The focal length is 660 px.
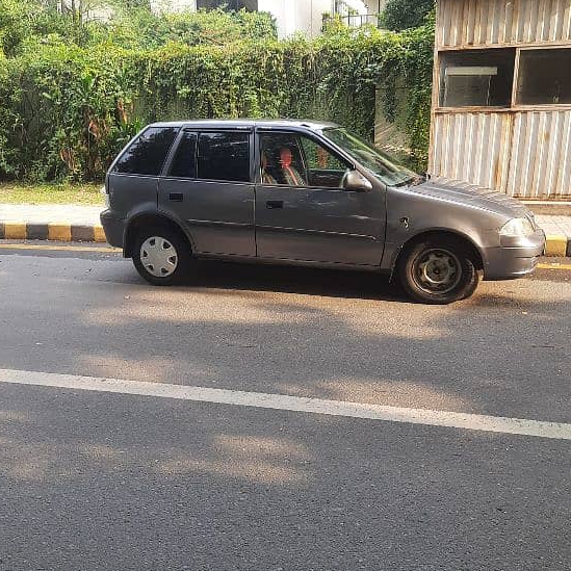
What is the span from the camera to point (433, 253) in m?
5.79

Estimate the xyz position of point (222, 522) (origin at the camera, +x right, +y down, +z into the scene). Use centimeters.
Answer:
(-27, 99, 278)

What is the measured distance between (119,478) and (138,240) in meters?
3.79

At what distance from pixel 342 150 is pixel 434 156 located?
13.4ft

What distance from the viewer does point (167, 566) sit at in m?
2.52

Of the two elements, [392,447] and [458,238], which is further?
[458,238]

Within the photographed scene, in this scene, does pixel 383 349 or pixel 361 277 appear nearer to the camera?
pixel 383 349

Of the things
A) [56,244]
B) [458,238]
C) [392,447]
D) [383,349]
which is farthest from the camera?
[56,244]

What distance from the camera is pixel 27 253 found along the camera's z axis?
839 centimetres

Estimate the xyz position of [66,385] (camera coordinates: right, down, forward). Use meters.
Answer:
(-1.38, 0.63, 4.18)

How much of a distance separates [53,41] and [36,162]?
5.99m

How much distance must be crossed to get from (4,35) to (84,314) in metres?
14.5

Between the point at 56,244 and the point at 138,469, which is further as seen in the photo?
the point at 56,244

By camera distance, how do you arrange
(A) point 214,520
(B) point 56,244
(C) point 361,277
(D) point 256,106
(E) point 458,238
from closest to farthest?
(A) point 214,520
(E) point 458,238
(C) point 361,277
(B) point 56,244
(D) point 256,106

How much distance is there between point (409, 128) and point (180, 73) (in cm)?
444

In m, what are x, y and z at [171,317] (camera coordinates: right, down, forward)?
(-0.96, 0.27, 5.58)

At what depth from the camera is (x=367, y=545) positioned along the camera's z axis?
8.60 ft

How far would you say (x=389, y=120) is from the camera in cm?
1120

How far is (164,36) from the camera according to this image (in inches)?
896

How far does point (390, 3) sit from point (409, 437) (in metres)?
20.4

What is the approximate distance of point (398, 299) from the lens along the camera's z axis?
6039 millimetres

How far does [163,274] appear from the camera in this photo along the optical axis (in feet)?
21.6

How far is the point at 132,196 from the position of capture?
21.2 ft
